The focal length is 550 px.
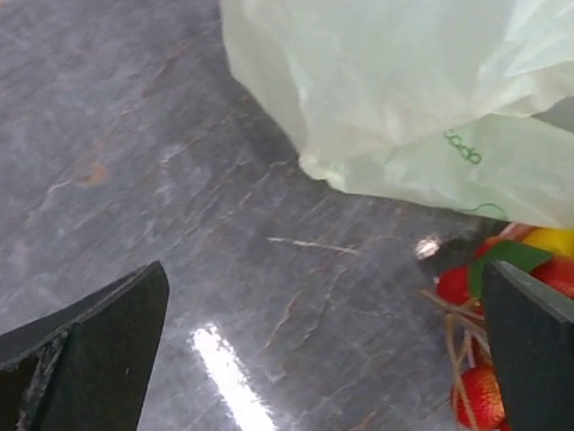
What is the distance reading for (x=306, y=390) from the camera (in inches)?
15.91

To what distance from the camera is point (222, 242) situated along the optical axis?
1.348ft

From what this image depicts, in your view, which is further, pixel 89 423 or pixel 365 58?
pixel 365 58

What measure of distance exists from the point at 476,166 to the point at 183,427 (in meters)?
0.28

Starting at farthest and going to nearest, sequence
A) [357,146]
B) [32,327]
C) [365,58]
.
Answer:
1. [357,146]
2. [365,58]
3. [32,327]

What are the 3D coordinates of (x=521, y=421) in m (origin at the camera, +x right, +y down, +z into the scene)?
(0.051, 0.045, 0.116)

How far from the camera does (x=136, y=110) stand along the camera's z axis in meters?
0.42

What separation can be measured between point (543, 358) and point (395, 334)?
0.31 metres

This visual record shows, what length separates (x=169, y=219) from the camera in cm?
41.1

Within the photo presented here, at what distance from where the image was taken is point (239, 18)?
1.088 feet

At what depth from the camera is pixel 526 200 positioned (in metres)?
0.37

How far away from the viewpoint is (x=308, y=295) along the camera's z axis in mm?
410

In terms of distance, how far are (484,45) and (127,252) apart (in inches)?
11.08

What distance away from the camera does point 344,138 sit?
322 millimetres

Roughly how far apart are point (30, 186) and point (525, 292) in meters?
0.38

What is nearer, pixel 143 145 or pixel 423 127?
pixel 423 127

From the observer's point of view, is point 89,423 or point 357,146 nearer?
point 89,423

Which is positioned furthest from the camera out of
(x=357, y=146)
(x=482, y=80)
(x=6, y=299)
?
(x=6, y=299)

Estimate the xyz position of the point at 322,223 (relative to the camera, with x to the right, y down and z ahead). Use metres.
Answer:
(0.027, 0.006, 0.414)

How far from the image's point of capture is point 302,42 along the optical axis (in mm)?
304

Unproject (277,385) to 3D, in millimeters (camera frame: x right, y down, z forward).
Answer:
(-7, 124, 404)

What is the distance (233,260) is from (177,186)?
0.226 feet

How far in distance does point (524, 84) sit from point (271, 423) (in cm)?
28.5
